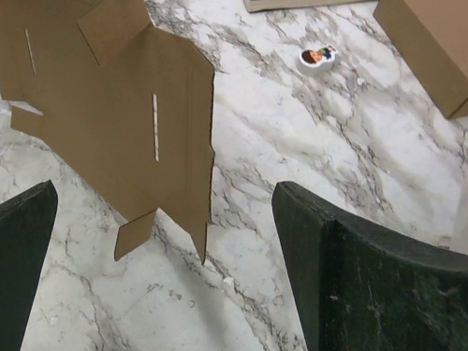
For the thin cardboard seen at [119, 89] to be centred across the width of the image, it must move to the right.
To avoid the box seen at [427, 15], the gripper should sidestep left.
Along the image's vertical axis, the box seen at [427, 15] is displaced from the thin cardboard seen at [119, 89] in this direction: up.
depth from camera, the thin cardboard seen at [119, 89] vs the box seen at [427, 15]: closer
